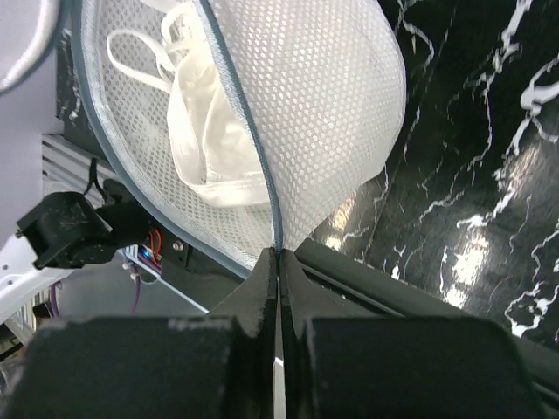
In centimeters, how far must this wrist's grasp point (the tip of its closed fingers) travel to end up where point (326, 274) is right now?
23.2

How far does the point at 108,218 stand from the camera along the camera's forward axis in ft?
1.425

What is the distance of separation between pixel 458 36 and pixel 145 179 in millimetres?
255

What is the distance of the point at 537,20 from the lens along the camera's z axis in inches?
9.34

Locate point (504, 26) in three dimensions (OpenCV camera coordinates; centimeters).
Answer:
(16.2, -13.6, 24.7)

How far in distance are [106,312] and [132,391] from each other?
0.691 meters

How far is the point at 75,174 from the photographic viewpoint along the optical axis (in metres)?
0.594

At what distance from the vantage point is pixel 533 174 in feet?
0.834

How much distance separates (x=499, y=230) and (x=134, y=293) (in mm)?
523

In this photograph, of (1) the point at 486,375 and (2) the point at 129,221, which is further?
(2) the point at 129,221

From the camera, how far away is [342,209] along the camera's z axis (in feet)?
1.121

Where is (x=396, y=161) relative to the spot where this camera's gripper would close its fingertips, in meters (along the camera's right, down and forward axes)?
(0.103, -0.066, 0.157)

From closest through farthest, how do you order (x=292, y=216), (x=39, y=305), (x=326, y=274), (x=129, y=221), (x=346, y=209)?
(x=292, y=216) → (x=346, y=209) → (x=326, y=274) → (x=129, y=221) → (x=39, y=305)

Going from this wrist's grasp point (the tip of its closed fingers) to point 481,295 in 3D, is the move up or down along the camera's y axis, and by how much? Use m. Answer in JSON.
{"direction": "down", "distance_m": 0.051}

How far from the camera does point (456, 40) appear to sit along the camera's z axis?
0.264 metres

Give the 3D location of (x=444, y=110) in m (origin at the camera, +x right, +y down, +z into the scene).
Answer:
(0.132, -0.084, 0.278)

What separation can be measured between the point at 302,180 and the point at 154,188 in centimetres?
10.2

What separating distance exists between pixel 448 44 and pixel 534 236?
16.4 cm

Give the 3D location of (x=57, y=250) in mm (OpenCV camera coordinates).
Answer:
(-248, 41, 371)

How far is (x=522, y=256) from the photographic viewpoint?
267 millimetres

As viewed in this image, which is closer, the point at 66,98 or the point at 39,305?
the point at 66,98

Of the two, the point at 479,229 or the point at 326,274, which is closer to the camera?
the point at 479,229

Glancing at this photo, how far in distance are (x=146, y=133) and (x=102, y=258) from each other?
299mm

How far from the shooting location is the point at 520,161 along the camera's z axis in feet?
0.843

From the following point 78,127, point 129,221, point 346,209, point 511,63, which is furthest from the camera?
point 78,127

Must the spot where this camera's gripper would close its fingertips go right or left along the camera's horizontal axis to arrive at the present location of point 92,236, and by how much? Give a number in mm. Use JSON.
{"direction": "left", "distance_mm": 218}

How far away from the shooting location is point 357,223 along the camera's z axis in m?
0.336
